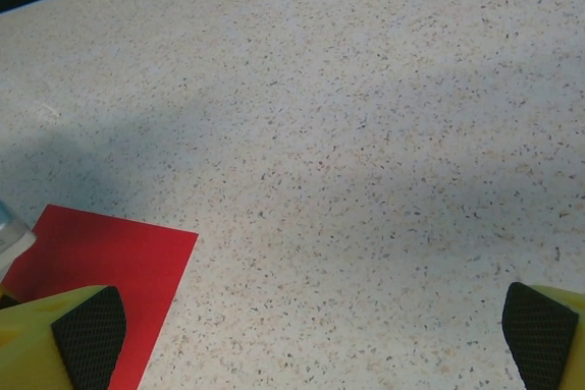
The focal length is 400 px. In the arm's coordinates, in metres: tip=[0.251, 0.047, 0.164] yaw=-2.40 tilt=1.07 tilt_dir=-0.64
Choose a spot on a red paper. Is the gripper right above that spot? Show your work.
Red paper: at (81, 249)
Spot straight below the gripper: (407, 367)
Gap right in the image ≈ -0.266 m
Gap up in the image ≈ 0.099 m
Image right, in the arm's axes = (cos(yaw), sin(yaw)) = (cos(-2.40), sin(-2.40)) = (-0.737, -0.675)
Image up, in the arm's axes = (-sin(yaw), cos(yaw)) = (0.675, -0.737)
Move = gap right × image right + gap up × image up = -0.266 × (-0.737, -0.675) + 0.099 × (0.675, -0.737) = (0.263, 0.107) m
Goal = tip + move = (0.251, 0.047) + (0.263, 0.107) = (0.514, 0.154) m
Distance to move = √(0.263² + 0.107²) = 0.284 m
Lined up (within 0.02 m)? 0.284 ≥ 0.02, so no
